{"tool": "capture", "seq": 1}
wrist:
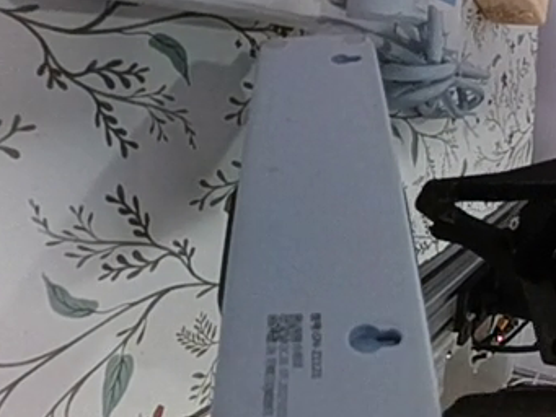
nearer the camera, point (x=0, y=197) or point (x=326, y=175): Point (x=326, y=175)
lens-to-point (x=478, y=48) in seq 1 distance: 467 mm
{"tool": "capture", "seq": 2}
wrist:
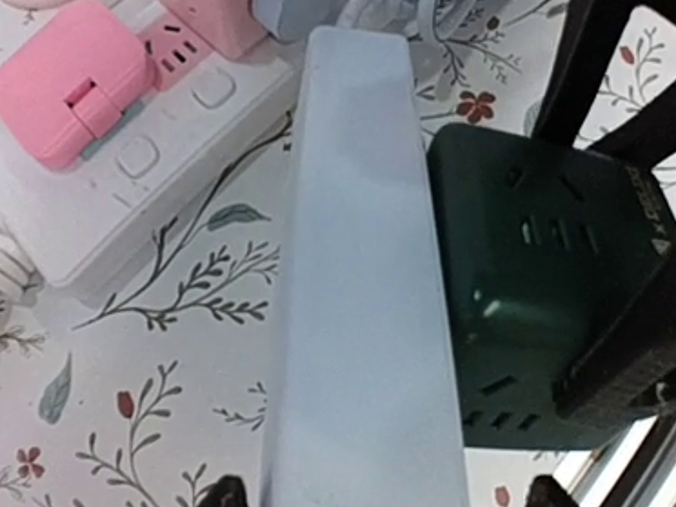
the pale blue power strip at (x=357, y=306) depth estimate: 99 mm
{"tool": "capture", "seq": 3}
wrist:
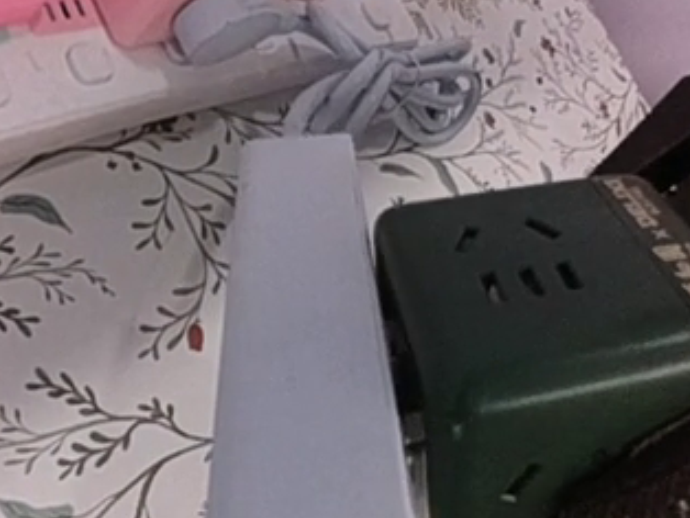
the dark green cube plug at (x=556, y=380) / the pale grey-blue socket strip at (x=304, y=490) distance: 38 mm
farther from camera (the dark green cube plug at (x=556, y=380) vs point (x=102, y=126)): Point (x=102, y=126)
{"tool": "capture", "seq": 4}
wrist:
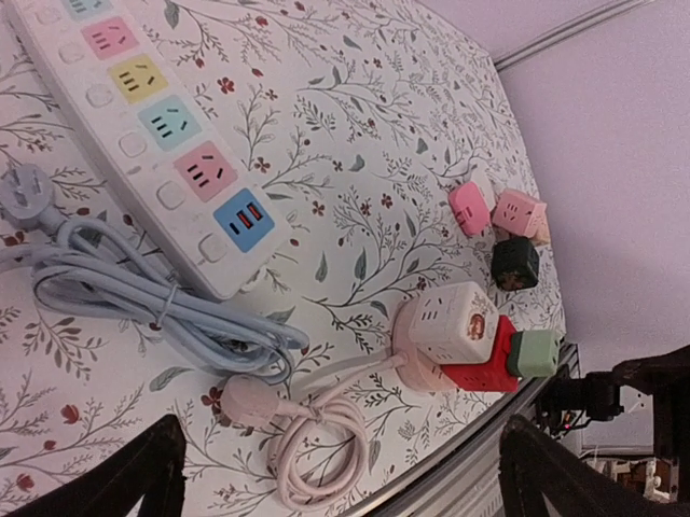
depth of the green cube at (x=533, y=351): 292 mm
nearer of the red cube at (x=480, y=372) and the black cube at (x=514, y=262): The red cube
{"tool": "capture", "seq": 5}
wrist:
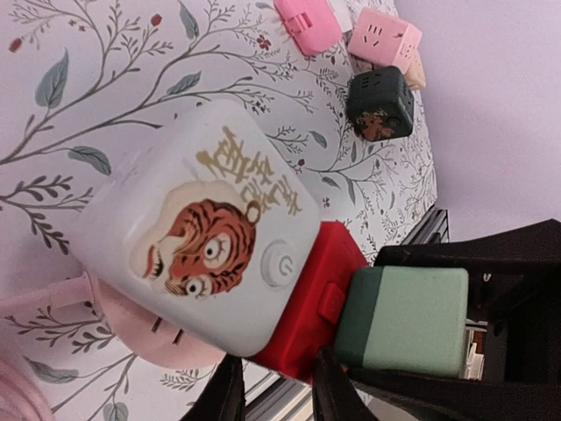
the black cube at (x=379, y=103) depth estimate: 262 mm
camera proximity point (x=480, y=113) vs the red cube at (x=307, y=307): The red cube at (x=307, y=307)
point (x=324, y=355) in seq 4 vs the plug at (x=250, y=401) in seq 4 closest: The plug at (x=250, y=401) in seq 4
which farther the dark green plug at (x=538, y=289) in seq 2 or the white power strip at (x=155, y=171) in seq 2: The white power strip
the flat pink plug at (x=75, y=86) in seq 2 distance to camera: 229 mm
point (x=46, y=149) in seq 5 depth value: 105 mm
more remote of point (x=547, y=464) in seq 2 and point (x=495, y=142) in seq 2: Point (x=547, y=464) in seq 2
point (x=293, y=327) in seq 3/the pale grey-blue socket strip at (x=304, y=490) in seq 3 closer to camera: The pale grey-blue socket strip at (x=304, y=490) in seq 3
